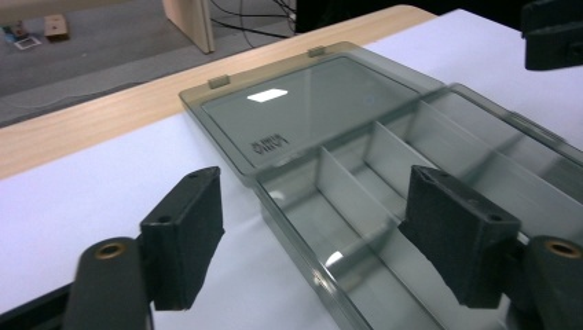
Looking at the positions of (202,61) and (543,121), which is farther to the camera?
(202,61)

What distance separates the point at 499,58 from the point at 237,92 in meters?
0.331

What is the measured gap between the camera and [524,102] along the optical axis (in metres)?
0.309

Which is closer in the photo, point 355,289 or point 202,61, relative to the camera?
point 355,289

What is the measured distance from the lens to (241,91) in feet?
0.981

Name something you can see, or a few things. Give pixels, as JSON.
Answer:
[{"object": "clear lid", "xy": [310, 103]}]

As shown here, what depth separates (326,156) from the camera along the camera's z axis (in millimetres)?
192

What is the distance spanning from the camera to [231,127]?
0.263 m

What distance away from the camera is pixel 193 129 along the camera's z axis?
0.852 feet

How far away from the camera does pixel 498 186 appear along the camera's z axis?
7.93 inches

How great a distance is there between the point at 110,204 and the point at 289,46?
0.991 feet

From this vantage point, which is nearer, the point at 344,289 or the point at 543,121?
the point at 344,289

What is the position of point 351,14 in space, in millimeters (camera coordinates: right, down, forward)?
(259, -651, 1279)

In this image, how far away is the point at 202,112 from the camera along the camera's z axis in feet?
0.897

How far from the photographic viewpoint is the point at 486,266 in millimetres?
68

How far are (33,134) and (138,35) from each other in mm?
1767

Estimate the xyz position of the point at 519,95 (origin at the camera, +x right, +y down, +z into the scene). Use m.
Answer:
(0.245, -0.075, 0.318)

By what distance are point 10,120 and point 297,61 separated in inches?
55.94
